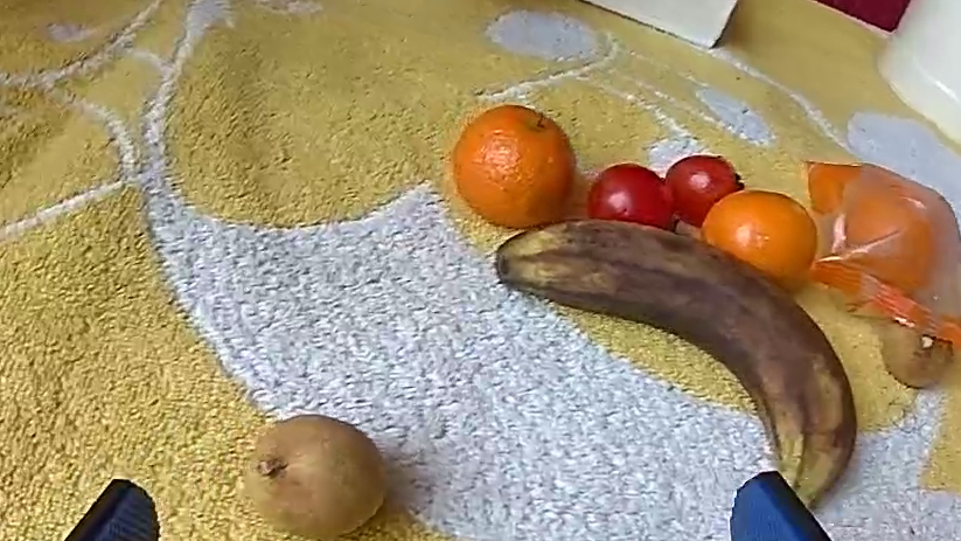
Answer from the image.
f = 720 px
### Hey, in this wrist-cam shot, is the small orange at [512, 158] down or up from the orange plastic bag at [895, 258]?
Up.

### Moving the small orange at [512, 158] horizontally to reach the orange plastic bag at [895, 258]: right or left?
Right.

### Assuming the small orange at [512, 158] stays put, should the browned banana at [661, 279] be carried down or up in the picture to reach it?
Up.

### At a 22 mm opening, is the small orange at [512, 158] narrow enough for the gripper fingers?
No.

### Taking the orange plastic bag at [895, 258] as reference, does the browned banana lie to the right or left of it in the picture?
Left.

